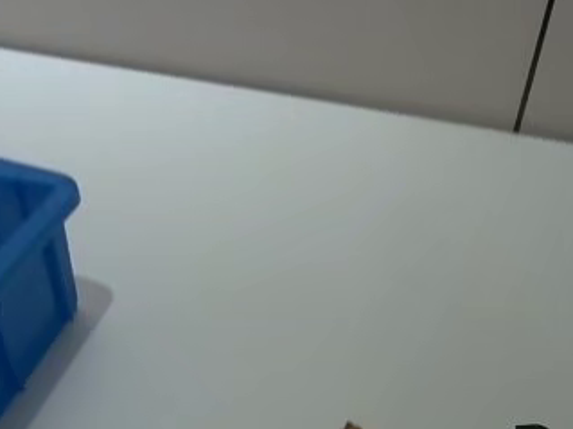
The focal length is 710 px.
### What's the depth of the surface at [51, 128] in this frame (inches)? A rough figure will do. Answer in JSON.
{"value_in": 20}

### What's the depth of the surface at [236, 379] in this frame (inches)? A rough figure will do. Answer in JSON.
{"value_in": 13}

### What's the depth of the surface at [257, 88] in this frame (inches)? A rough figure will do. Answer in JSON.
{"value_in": 22}

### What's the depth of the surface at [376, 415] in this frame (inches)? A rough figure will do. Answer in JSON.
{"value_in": 13}

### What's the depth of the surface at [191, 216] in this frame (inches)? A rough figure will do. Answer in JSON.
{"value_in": 17}

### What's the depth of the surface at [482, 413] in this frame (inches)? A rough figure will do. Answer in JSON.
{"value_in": 13}

